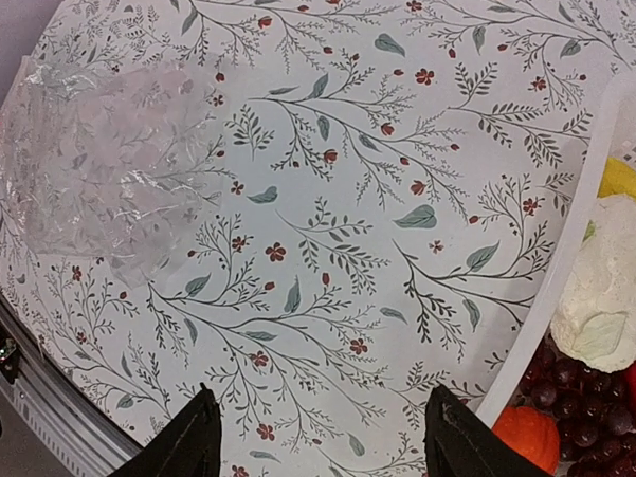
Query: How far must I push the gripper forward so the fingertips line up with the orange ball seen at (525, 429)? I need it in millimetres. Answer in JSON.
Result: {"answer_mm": 46}
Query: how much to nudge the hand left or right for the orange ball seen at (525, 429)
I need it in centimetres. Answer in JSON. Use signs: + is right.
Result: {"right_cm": 13.9}
